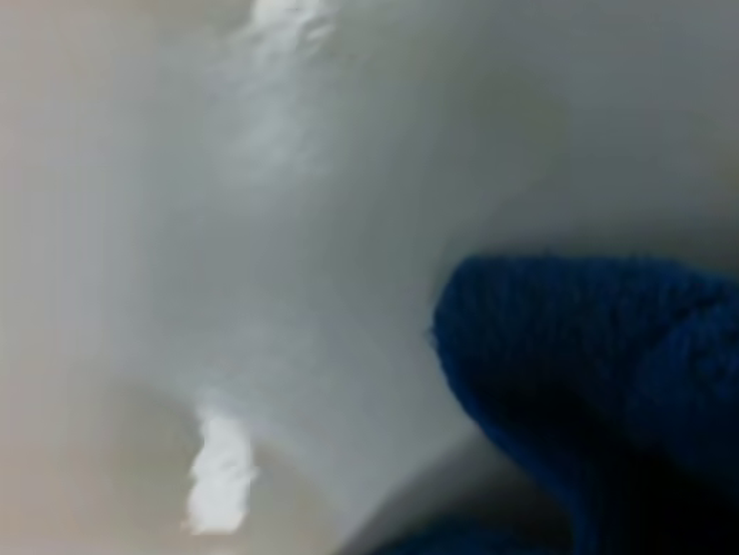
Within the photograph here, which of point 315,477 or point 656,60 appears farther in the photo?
point 315,477

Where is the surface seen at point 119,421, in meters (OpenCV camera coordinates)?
(-0.038, 0.022, 0.133)

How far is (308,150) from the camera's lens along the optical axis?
0.378 ft

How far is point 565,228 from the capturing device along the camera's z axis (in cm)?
12.3

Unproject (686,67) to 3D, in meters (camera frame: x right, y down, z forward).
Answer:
(0.041, -0.027, 0.113)

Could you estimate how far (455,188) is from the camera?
0.120 m

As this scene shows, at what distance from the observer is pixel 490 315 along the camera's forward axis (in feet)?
0.409

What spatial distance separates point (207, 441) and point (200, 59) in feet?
0.185

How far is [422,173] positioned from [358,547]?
2.61 inches

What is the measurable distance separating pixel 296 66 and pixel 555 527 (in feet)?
0.275

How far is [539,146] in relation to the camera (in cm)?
11.8

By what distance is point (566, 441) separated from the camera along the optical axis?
12.8 cm

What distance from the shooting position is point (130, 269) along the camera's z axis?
0.405 ft

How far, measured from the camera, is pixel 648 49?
4.36 inches

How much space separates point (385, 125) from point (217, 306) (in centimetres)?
3.5

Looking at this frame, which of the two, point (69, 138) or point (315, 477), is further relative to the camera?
point (315, 477)
